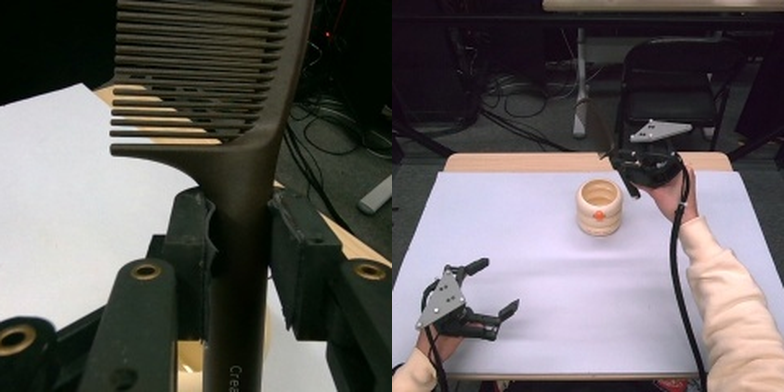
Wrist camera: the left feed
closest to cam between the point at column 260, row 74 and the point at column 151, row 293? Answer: That's the point at column 151, row 293.
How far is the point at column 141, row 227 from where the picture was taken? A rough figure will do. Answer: That's 38 cm.
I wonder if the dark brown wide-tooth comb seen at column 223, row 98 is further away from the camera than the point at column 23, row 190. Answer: no
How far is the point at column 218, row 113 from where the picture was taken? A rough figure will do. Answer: That's 9 cm.
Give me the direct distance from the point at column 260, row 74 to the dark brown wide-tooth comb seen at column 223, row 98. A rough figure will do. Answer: ~1 cm
